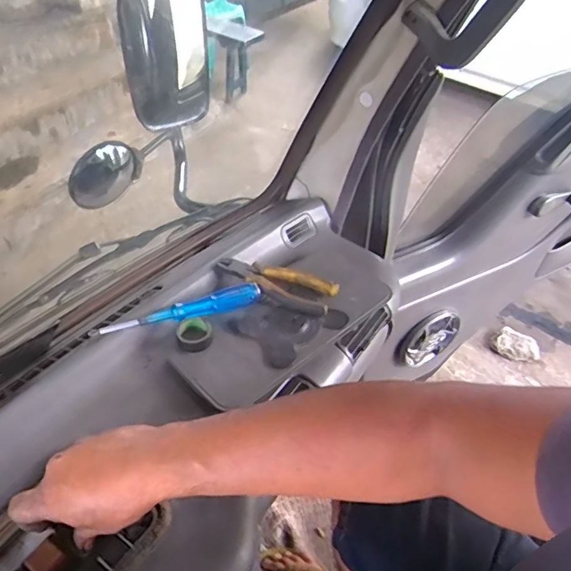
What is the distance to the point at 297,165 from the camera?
0.785 m

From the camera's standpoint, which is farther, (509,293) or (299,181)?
(509,293)

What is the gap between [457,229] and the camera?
1009mm

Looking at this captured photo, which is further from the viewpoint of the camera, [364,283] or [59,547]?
[364,283]

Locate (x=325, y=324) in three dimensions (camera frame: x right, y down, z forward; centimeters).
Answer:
(4.8, 4.6, 60.2)

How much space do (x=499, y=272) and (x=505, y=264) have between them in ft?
0.083

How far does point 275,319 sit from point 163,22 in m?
0.832

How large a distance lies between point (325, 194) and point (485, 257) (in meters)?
0.495

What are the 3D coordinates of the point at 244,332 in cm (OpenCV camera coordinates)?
(-4.8, 5.5, 59.0)

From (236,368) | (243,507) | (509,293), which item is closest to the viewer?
(243,507)

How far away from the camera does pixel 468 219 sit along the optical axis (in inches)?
39.07

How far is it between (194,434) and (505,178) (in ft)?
2.528

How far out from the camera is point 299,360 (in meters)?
0.572

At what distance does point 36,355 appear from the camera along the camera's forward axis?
0.579 meters

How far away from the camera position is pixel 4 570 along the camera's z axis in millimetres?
443

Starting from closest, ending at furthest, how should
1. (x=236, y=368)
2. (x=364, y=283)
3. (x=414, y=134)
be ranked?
(x=236, y=368)
(x=364, y=283)
(x=414, y=134)

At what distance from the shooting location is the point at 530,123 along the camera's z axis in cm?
100.4

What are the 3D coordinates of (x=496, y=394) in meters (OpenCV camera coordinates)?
(0.155, 0.080, 0.367)

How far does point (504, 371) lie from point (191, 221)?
1.807 metres

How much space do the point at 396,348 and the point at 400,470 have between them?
79.5cm

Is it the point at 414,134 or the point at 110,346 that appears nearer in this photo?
the point at 110,346

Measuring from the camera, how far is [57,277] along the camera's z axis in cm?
63.7

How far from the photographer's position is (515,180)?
3.099 feet
